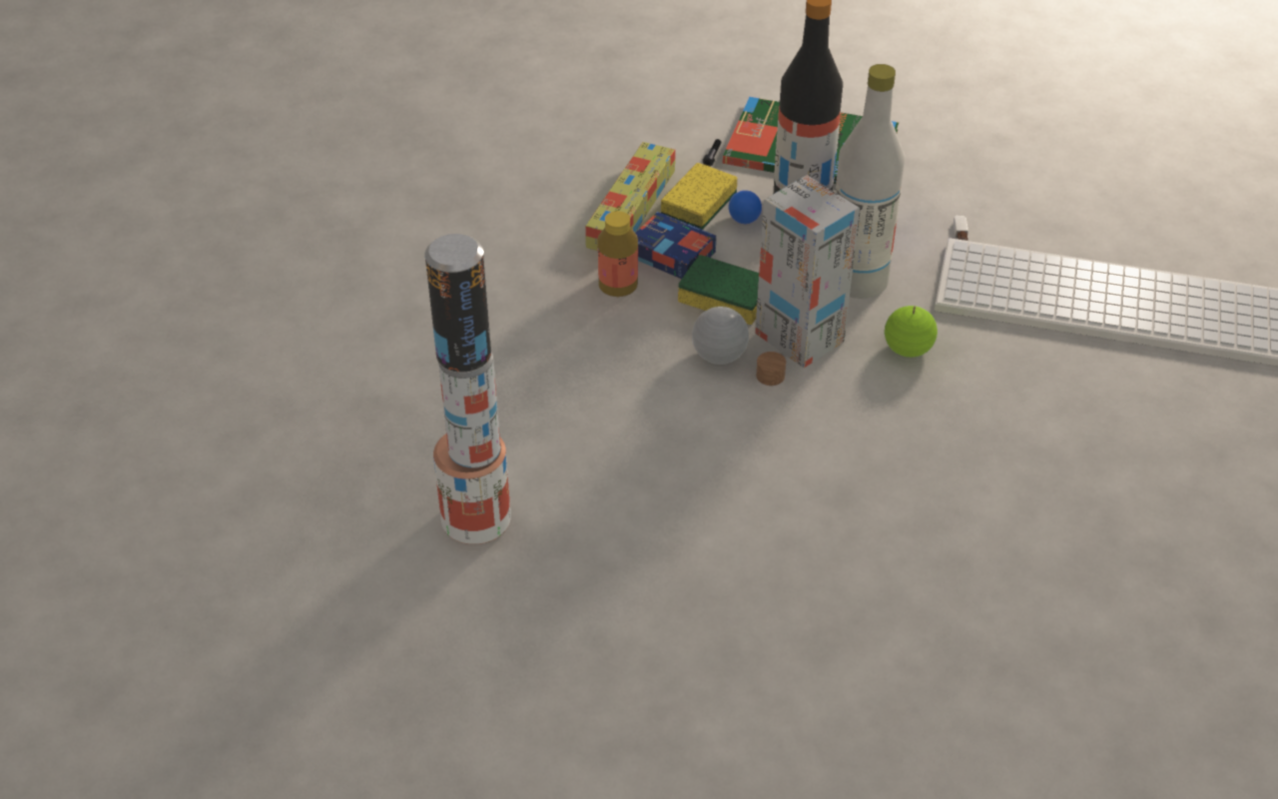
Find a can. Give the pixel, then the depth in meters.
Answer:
(458, 303), 1.565 meters

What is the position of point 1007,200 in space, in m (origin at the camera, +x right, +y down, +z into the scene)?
(0.479, -0.259, 2.219)

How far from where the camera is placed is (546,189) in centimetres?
223.5

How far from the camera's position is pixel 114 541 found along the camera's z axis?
70.92 inches

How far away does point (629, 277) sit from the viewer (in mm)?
2066

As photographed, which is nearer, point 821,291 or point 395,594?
point 395,594

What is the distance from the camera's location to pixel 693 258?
209.1 cm

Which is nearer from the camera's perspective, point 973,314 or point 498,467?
point 498,467

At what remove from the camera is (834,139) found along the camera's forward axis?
6.939 feet

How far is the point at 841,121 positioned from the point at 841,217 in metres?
0.489

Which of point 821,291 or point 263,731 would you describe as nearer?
point 263,731

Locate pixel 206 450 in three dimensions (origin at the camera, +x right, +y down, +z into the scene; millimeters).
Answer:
(-481, 57, 1896)

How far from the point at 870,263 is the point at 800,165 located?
171 millimetres

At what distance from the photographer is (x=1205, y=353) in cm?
200.5

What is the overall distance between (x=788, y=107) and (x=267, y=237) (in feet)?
2.216

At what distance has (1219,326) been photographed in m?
2.024

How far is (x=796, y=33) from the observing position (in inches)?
98.49

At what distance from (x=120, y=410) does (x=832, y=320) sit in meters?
0.821
